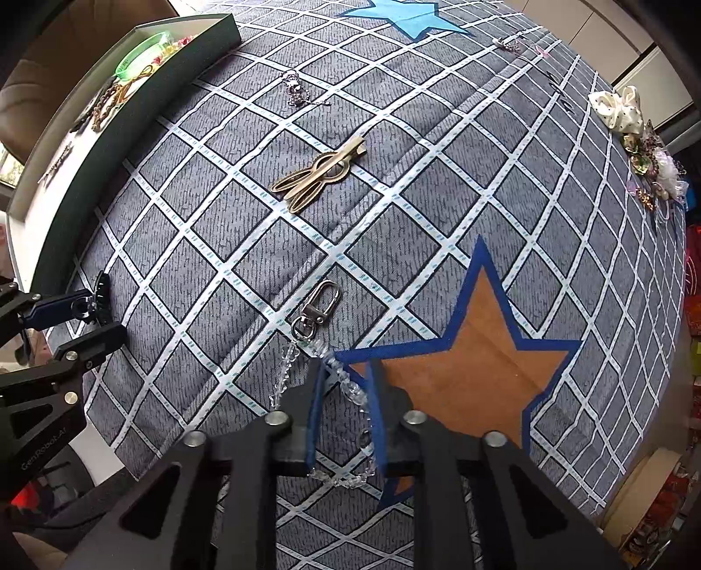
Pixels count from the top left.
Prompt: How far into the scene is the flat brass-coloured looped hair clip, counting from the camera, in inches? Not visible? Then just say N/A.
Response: 5.1

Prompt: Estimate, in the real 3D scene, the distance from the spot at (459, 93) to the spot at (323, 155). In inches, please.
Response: 4.5

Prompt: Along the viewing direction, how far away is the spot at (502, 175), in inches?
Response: 5.2

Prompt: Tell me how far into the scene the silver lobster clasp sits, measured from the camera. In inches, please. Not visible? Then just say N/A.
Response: 5.1

